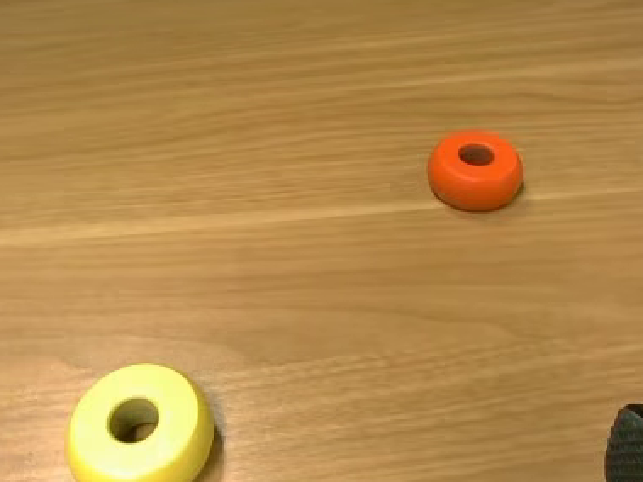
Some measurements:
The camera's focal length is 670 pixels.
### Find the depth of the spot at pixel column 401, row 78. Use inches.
~15.6 in

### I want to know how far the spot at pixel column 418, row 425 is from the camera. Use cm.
~23.5 cm

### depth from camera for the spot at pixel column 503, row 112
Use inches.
~14.5 in

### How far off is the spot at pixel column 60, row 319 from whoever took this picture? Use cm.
~27.1 cm

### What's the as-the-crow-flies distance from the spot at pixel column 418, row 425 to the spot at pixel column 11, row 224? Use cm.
~21.2 cm

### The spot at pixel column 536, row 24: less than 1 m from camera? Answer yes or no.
yes

